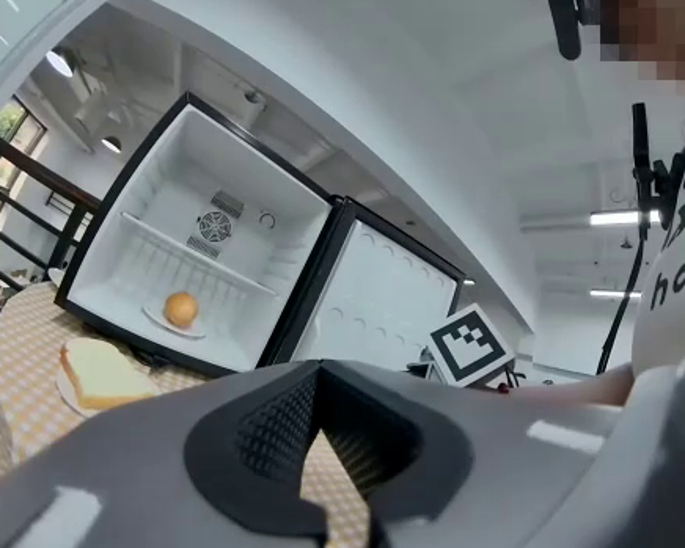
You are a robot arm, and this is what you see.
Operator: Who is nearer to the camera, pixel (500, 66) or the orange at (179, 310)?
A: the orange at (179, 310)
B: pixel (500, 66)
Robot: A
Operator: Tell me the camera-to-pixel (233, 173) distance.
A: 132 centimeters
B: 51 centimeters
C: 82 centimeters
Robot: B
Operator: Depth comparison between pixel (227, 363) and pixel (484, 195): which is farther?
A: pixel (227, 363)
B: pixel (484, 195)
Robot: B
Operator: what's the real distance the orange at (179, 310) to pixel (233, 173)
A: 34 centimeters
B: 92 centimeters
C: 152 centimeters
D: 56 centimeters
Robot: A
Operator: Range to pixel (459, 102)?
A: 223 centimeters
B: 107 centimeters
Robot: A
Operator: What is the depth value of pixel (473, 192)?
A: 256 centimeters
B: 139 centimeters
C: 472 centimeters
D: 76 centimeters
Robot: A
